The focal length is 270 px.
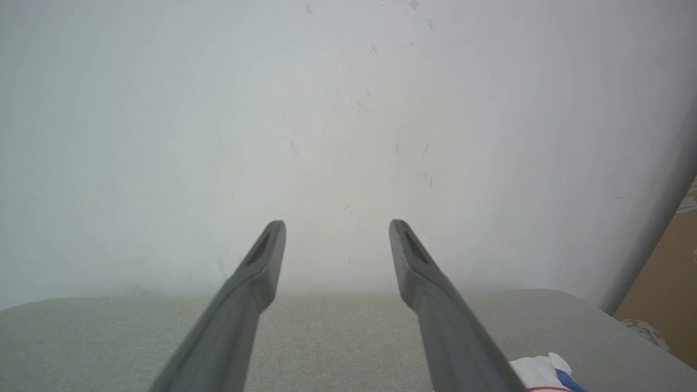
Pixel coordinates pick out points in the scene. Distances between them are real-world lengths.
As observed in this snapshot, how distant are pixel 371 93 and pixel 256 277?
0.46 metres

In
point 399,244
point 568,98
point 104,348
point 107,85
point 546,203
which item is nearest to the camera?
point 399,244

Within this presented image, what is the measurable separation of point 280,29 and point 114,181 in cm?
36.7

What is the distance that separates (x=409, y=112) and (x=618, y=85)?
1.742 feet

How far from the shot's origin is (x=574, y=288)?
2.608ft

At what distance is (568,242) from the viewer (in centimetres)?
72.1

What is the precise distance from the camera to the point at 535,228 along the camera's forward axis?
677mm

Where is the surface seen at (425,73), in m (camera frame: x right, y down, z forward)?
(0.145, -0.215, 0.495)

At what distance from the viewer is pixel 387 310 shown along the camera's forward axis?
1.460 feet

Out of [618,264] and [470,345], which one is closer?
[470,345]

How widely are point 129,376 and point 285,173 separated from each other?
0.34 metres

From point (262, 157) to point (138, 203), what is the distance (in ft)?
0.73

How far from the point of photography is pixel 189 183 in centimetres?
46.3

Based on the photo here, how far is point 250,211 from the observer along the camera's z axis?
50.2cm

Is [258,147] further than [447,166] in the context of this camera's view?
No

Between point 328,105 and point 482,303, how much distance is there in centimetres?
46.9

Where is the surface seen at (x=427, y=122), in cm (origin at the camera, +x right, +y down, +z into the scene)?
(15.7, -13.1, 52.5)

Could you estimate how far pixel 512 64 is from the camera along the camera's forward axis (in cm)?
52.8

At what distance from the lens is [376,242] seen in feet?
1.91

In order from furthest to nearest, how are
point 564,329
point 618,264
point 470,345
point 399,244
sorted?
1. point 618,264
2. point 564,329
3. point 399,244
4. point 470,345

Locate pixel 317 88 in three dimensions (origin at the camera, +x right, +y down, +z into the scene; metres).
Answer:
(-0.051, -0.175, 0.462)

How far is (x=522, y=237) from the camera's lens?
675 mm

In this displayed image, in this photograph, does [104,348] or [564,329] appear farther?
[564,329]
